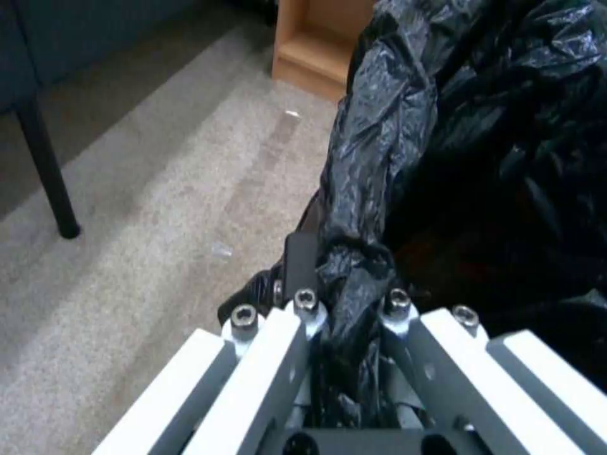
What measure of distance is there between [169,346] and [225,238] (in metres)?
0.17

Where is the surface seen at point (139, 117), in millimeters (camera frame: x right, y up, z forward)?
(-368, 185, 701)

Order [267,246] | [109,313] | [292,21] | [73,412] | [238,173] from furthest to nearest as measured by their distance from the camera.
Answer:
[292,21], [238,173], [267,246], [109,313], [73,412]

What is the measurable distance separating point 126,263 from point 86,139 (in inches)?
10.98

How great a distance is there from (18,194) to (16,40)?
0.28 metres

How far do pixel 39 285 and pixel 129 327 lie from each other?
0.14 m

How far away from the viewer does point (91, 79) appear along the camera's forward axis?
74.8 cm

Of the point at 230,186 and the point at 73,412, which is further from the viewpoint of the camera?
the point at 230,186

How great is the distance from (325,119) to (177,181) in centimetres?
42.1

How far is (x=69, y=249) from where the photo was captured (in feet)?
1.59

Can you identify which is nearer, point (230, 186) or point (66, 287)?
point (66, 287)

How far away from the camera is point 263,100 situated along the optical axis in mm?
844

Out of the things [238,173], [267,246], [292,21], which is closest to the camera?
[267,246]

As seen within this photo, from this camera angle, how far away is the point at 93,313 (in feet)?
1.42

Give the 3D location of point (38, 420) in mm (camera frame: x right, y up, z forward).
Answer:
(-299, -166, 353)

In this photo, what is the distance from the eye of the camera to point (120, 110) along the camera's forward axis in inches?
27.69

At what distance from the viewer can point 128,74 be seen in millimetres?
794

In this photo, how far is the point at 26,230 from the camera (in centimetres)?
48.8

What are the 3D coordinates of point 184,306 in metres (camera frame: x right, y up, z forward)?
(-0.175, -0.089, 0.464)

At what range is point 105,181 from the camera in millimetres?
577

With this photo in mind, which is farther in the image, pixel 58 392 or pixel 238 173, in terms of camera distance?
pixel 238 173

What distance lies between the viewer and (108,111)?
2.271 feet

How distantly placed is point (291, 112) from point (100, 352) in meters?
0.60
